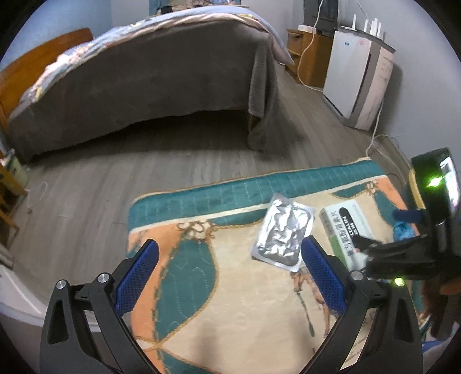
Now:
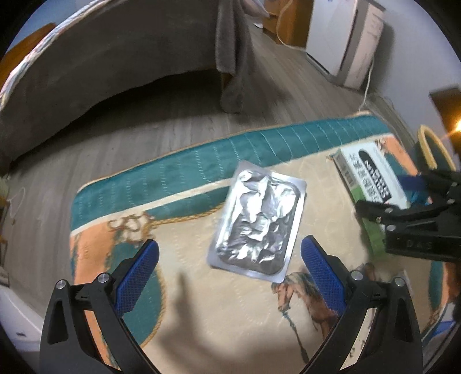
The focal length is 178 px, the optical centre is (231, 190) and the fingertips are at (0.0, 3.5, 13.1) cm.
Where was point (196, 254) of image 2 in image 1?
[243, 250]
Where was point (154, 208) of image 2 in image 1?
[216, 217]
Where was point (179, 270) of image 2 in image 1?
[230, 260]
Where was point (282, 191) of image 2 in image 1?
[299, 214]
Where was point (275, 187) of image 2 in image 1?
[295, 211]
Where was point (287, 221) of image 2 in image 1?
[302, 232]
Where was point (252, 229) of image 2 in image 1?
[281, 235]
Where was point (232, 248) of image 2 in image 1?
[267, 246]
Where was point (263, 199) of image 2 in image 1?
[288, 217]
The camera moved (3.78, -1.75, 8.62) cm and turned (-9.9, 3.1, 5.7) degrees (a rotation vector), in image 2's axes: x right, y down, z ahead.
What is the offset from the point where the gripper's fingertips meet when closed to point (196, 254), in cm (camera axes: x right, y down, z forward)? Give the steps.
Match in image 1: (243, 250)
Lens distortion: too large to triangulate
Estimated depth ≈ 13.9 cm
Right of the camera ≈ -2.8 cm
Down from the camera ≈ 5.4 cm
From the fingertips = (right, down, depth) - fingertips = (-2.8, 5.4, 13.9) - (0.0, 3.5, 13.1) = (-2.8, 1.9, 0.8) cm
Between the fingers? no
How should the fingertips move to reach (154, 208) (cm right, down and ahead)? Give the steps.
Match in image 1: (216, 217)
Lens distortion: too large to triangulate
Estimated depth ≈ 15.0 cm
Right of the camera ≈ -7.0 cm
Down from the camera ≈ 1.6 cm
From the fingertips = (right, down, depth) - fingertips = (-7.0, 1.6, 15.0) - (0.0, 3.5, 13.1) = (-7.0, -1.9, 1.9) cm
Between the fingers? no
